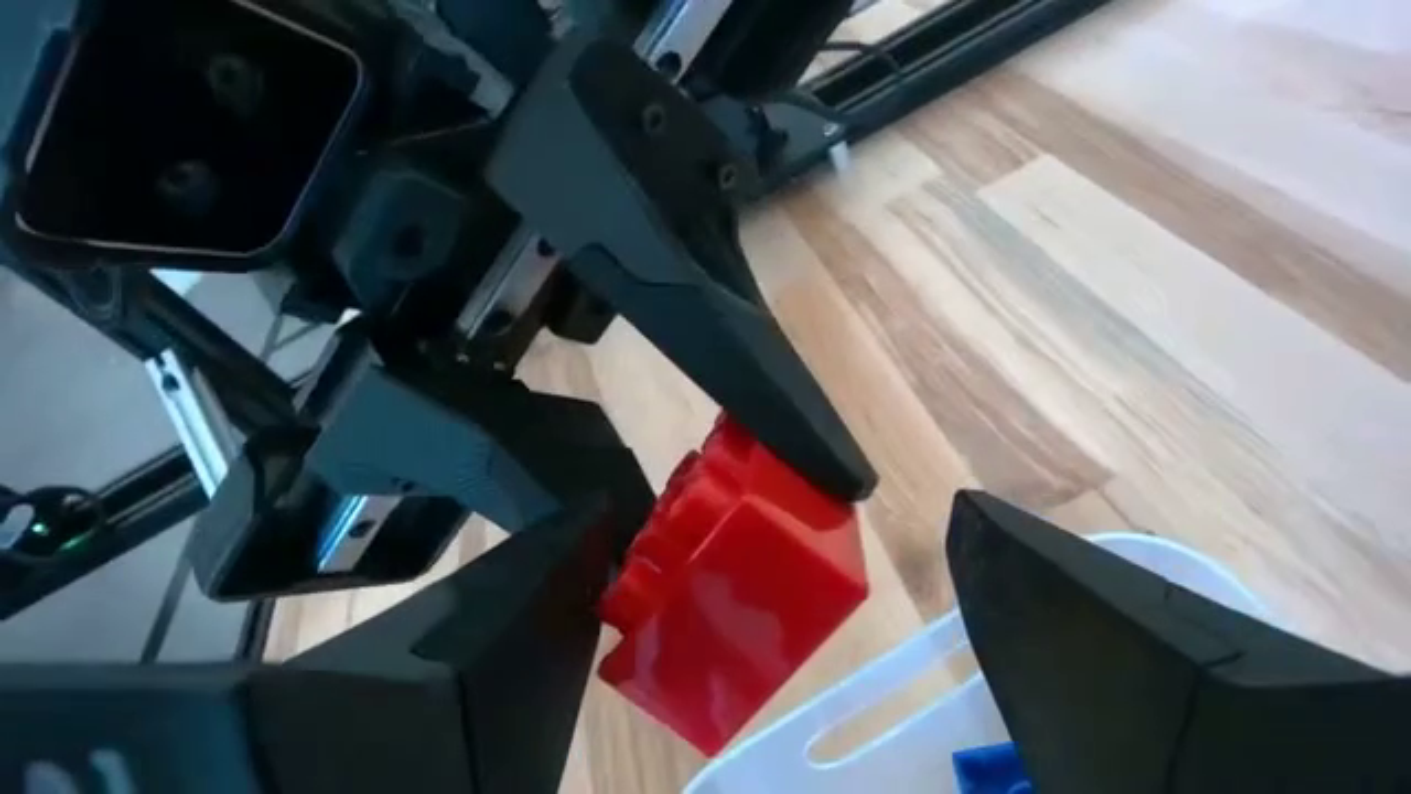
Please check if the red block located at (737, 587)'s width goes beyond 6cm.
no
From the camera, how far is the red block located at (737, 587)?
approx. 84mm
